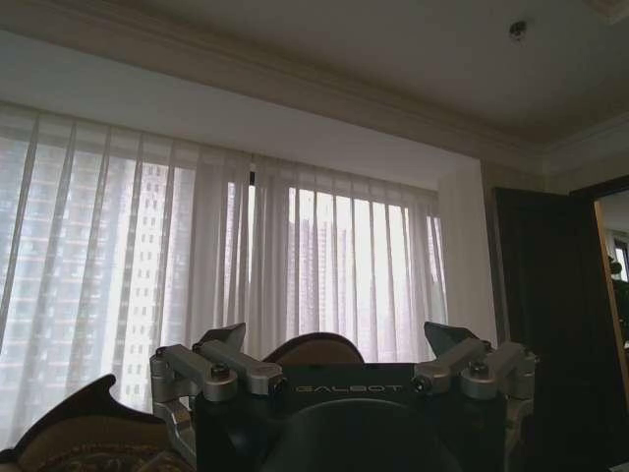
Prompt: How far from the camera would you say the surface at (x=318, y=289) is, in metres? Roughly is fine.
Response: 2.91 metres

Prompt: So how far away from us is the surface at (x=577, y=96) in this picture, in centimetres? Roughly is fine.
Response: 229 centimetres

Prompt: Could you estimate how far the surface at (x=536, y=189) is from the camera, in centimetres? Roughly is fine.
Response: 286 centimetres

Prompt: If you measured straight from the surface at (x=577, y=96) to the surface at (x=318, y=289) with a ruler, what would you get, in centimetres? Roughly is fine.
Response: 205 centimetres

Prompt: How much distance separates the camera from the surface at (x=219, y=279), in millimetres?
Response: 2561 millimetres

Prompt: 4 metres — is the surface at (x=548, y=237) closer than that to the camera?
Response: yes

